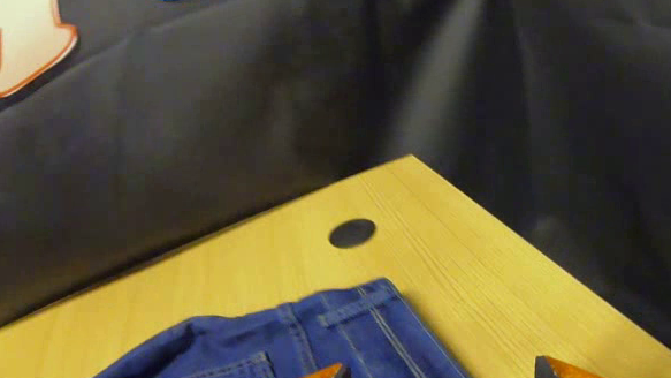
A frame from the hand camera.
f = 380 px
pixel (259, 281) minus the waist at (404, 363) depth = 15 cm.
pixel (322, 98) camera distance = 48 cm.
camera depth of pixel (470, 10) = 50 cm.
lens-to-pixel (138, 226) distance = 46 cm.
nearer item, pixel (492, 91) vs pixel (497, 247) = Pixel (497, 247).
